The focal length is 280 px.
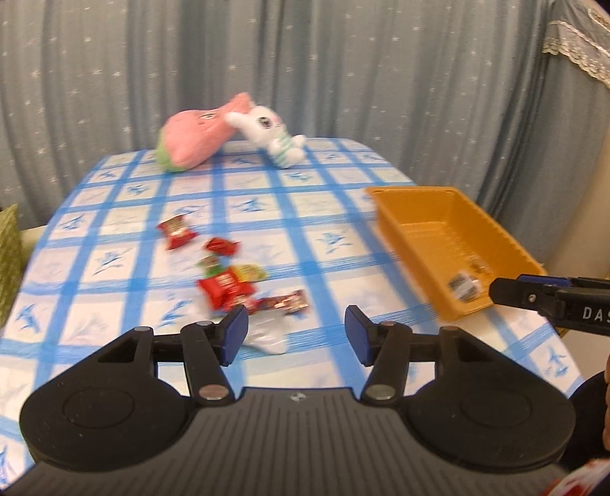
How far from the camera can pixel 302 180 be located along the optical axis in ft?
1.95

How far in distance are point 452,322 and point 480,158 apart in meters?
1.04

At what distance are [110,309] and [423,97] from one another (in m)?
1.14

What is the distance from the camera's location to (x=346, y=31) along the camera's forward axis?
0.70m

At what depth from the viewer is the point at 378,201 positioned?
423mm

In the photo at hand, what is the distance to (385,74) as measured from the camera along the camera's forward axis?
31.51 inches

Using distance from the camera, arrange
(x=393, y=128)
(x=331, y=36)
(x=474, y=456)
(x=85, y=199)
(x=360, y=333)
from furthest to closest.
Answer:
(x=393, y=128) → (x=331, y=36) → (x=85, y=199) → (x=360, y=333) → (x=474, y=456)

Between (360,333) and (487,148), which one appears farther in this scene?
(487,148)

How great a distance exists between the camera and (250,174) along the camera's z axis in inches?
23.92

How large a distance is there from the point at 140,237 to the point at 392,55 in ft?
2.94

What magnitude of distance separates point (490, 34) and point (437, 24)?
0.925ft

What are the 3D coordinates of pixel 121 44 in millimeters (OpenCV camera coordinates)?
(-487, -546, 531)

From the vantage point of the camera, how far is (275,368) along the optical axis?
0.27 m

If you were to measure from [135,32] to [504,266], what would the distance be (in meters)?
1.02

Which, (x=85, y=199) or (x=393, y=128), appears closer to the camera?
(x=85, y=199)

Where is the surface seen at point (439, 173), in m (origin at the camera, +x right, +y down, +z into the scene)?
(0.634, -0.303, 1.138)

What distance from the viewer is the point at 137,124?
0.71 m

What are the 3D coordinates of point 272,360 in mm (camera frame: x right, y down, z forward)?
(-25, 121, 274)

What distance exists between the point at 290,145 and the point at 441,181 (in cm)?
86.2

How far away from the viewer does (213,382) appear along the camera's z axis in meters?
0.06

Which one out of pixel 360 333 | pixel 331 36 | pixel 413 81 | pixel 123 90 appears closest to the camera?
pixel 360 333

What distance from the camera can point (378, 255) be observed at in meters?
0.42

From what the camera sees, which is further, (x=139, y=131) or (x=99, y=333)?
(x=139, y=131)
